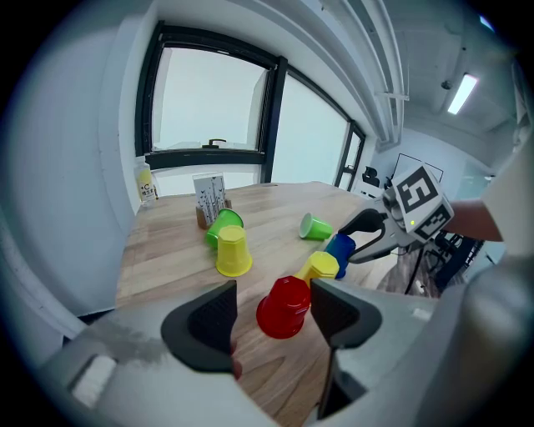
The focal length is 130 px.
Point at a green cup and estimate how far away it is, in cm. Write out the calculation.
Location: (229, 217)
Edge pixels: (206, 240), (237, 213)
Span in pixels = sqrt((237 - 206)**2 + (240 - 213)**2) = 41 px
True span ~ 9.2 cm
Distance = focal length * true span / span in pixels = 130 * 9.2 / 41 = 29.2 cm
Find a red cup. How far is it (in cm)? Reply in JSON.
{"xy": [280, 312], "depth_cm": 11.7}
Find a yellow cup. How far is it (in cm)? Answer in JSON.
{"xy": [234, 260], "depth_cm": 20.9}
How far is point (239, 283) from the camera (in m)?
0.207
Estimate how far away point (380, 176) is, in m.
2.558
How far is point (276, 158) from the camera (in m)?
1.102
